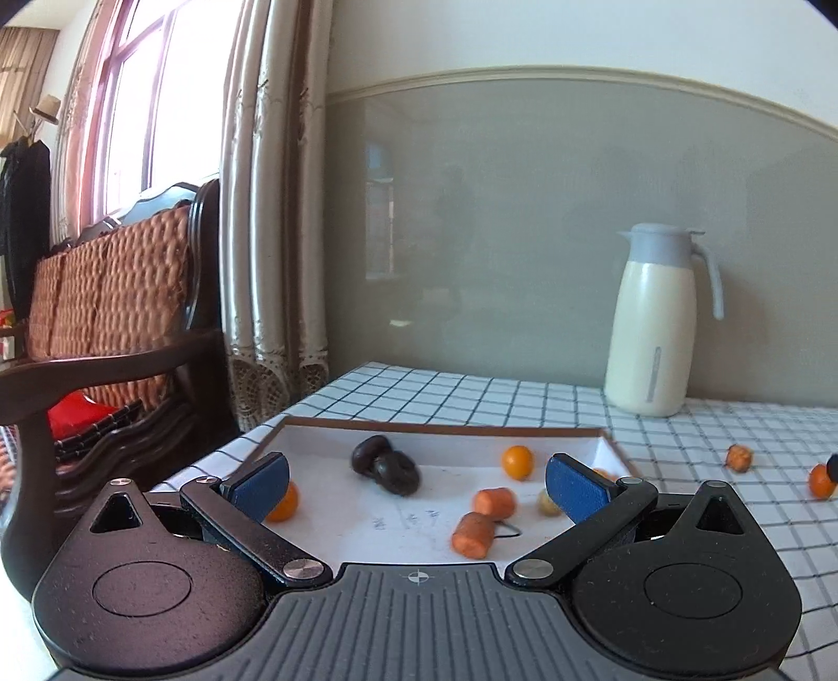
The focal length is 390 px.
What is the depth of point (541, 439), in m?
0.38
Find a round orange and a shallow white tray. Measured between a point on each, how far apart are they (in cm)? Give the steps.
Round orange: pixel (519, 462), depth ≈ 35.8 cm
Shallow white tray: pixel (347, 518), depth ≈ 30.4 cm
Difference across the image ≈ 15.9 cm
Depth difference = 35.8 − 30.4 = 5.4 cm
Straight-line distance = √(difference across the image² + depth difference²) = √(15.9² + 5.4²) = 16.8 cm
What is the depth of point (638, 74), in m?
0.47
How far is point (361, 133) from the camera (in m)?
0.68
